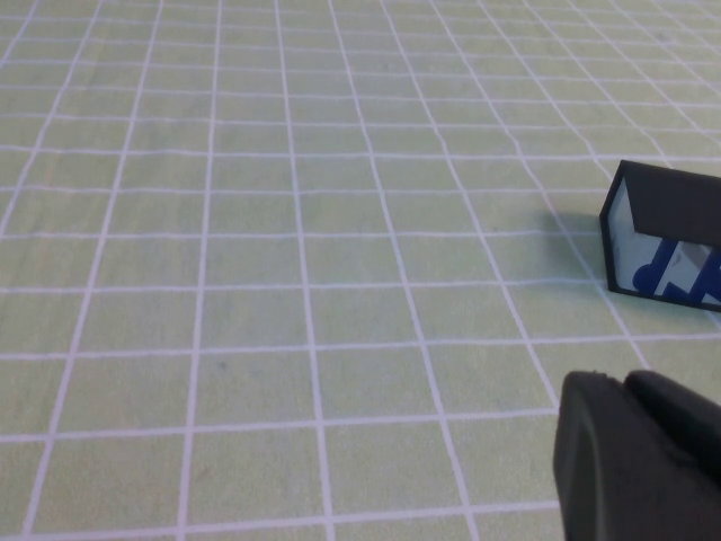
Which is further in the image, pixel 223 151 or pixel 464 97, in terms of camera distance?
pixel 464 97

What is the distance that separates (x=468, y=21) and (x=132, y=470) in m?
0.528

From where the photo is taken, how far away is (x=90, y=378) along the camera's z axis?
0.274m

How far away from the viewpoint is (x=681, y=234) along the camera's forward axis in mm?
316

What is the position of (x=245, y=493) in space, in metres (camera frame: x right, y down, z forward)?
(-0.039, 0.075, 0.240)

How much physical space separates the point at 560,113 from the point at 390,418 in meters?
0.316

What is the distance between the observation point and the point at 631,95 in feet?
1.741

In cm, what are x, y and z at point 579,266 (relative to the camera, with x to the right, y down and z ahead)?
(11.6, -0.7, 35.4)

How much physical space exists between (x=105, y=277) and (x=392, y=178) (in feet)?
0.576

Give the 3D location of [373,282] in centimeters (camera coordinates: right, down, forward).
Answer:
(0.8, 0.1, 33.3)

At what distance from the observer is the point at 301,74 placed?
513mm

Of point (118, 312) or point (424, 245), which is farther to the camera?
point (424, 245)

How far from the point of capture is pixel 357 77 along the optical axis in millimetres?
520

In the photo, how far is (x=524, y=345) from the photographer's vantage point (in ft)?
1.005

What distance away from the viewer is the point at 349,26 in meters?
0.598

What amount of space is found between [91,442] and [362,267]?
0.149m

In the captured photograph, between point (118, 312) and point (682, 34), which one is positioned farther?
point (682, 34)

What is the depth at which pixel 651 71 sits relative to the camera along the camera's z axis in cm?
57.1

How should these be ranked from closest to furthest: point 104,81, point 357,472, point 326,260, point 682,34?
point 357,472 → point 326,260 → point 104,81 → point 682,34

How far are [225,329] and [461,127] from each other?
24.7 cm

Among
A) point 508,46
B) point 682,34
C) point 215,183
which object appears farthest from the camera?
point 682,34

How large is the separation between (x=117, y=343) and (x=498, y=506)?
0.550 ft

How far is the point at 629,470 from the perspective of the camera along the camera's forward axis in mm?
88
